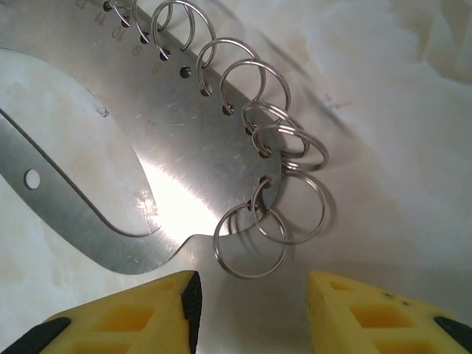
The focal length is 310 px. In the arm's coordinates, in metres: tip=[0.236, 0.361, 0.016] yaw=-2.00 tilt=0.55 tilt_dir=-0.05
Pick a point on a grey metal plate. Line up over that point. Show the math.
Grey metal plate: at (180, 158)
Spot straight below the gripper: (257, 278)
Gap right in the picture ≈ -0.027 m
Gap up in the picture ≈ 0.040 m
Picture right, in the arm's axes = (cos(yaw), sin(yaw)) = (cos(-2.00), sin(-2.00)) = (-0.416, -0.909)
Picture up, in the arm's axes = (-sin(yaw), cos(yaw)) = (0.909, -0.416)
Move = gap right × picture right + gap up × picture up = -0.027 × (-0.416, -0.909) + 0.040 × (0.909, -0.416) = (0.048, 0.008) m
Target = tip + move = (0.236, 0.361) + (0.048, 0.008) = (0.284, 0.369) m
Distance to move = √(0.048² + 0.008²) = 0.049 m
Already lined up (within 0.02 m)? 0.049 ≥ 0.02, so no
